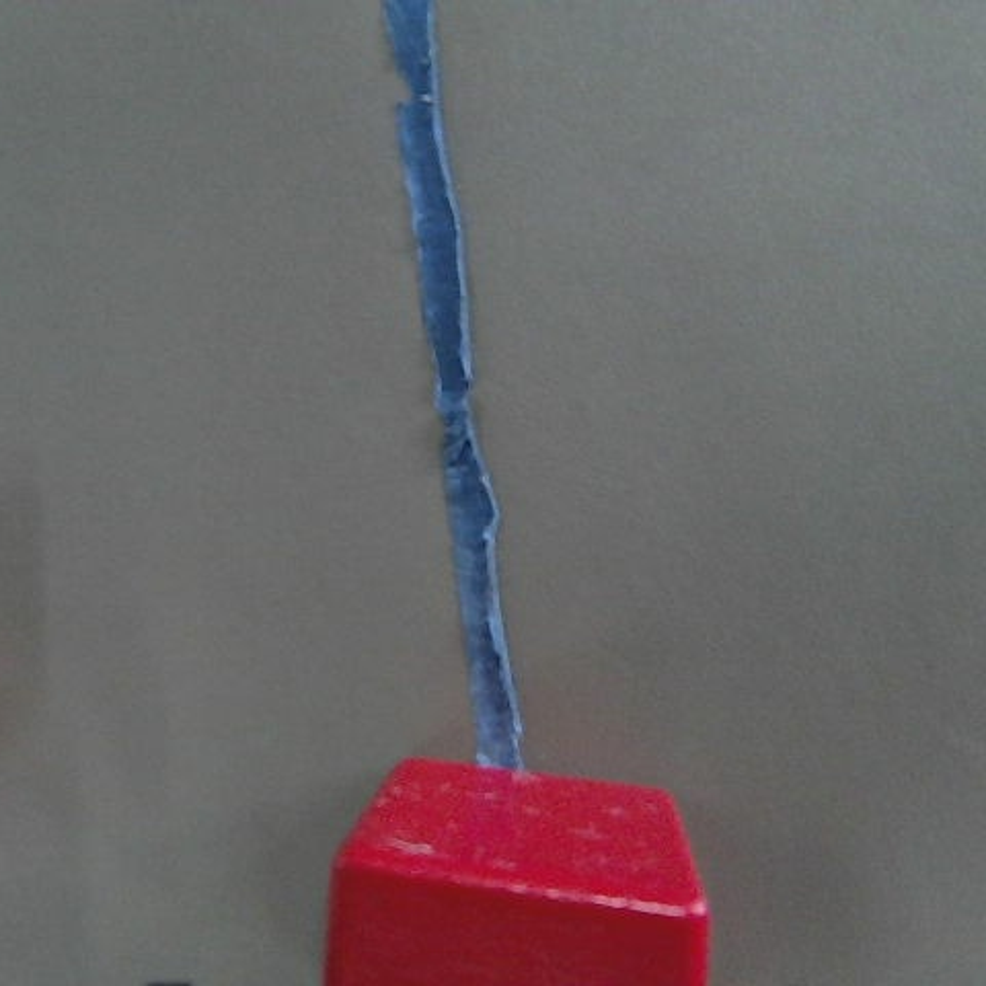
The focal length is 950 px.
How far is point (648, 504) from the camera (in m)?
0.170
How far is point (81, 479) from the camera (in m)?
0.191
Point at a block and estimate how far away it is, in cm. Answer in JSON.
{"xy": [479, 874], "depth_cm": 12.5}
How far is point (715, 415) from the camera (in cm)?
16.9
